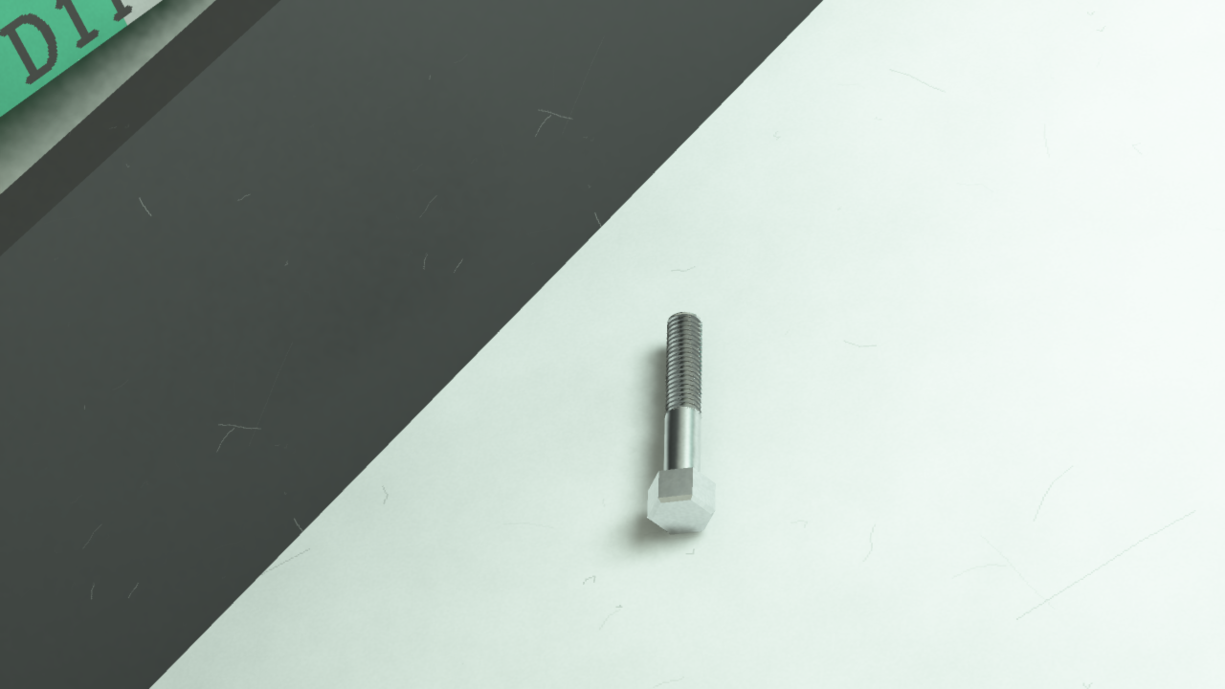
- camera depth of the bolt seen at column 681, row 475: 24.3 inches
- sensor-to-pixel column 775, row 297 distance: 26.0 inches
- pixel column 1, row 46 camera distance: 23.8 inches
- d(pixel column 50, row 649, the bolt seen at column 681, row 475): 5.2 inches
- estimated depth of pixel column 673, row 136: 27.3 inches
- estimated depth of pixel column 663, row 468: 24.7 inches
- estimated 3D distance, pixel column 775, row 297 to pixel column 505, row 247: 2.4 inches
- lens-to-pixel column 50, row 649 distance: 23.6 inches
